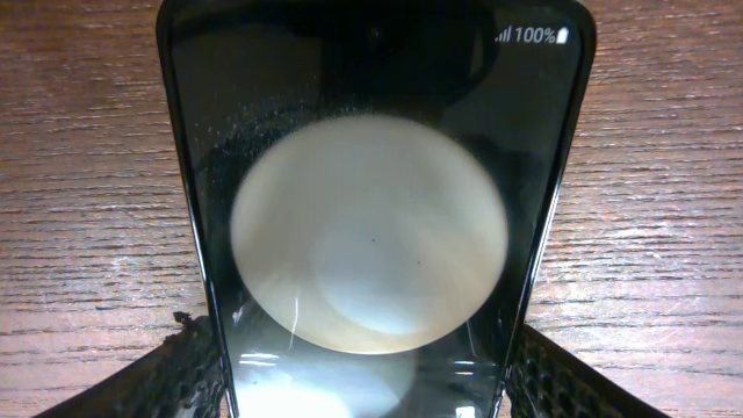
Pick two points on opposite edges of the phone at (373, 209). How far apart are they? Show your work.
Real span ≈ 7.3 cm
Opposite edges: (189, 209), (553, 209)
Span in pixels = 553 - 189 = 364 px
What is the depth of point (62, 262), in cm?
9.1
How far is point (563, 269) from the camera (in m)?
0.088
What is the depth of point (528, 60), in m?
0.063
